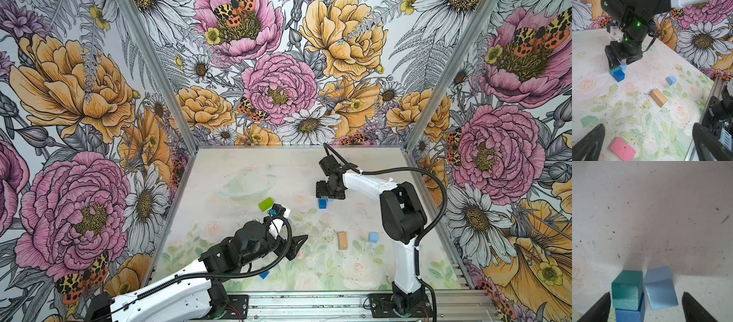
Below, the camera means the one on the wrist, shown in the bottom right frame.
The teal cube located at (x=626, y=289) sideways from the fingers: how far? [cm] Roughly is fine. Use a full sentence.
Measured left/right from the fingertips, the teal cube located at (x=626, y=289) sits 2 centimetres to the left.
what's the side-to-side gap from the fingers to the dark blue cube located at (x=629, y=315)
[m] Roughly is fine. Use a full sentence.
Centering the tool tip on the dark blue cube located at (x=629, y=315) calls for a sideways translation of 0.02 metres to the left.
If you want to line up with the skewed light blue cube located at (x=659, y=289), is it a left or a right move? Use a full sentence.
For alignment with the skewed light blue cube located at (x=659, y=289), the direction of travel is right.
